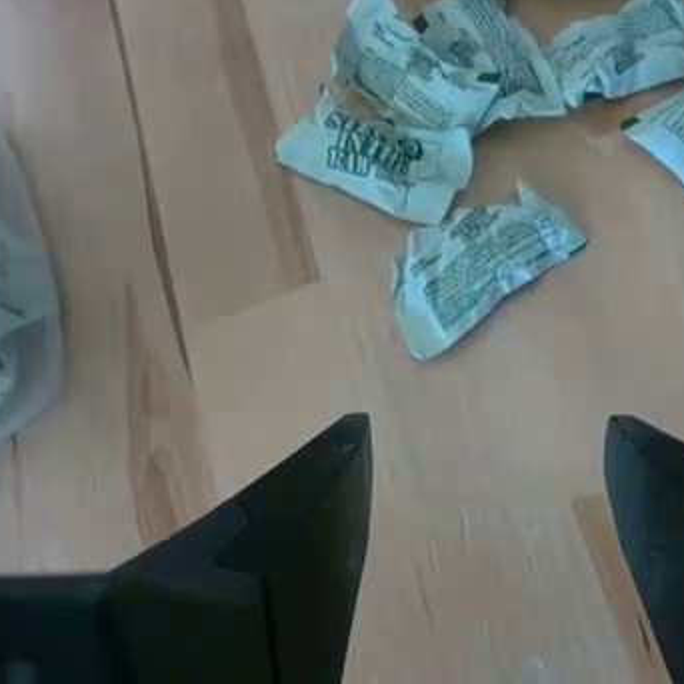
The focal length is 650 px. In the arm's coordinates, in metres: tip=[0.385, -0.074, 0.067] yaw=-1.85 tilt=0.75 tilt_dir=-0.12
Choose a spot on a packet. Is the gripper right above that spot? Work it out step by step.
Packet: at (473, 257)
Going straight down, the gripper lands at: (508, 493)
Error right in the image: about -0.006 m
Error up in the image: about 0.060 m
Image right, in the arm's axes = (cos(yaw), sin(yaw)) = (cos(-1.85), sin(-1.85)) = (-0.276, -0.961)
Image up, in the arm's axes = (-sin(yaw), cos(yaw)) = (0.961, -0.276)
Move = error right * image right + error up * image up = -0.006 * (-0.276, -0.961) + 0.060 * (0.961, -0.276) = (0.059, -0.011) m
New position = tip + move = (0.385, -0.074) + (0.059, -0.011) = (0.444, -0.085) m
Distance to move = sqrt(0.059^2 + (-0.011)^2) = 0.060 m
Lined up (within 0.02 m)? 0.060 >= 0.02, so no
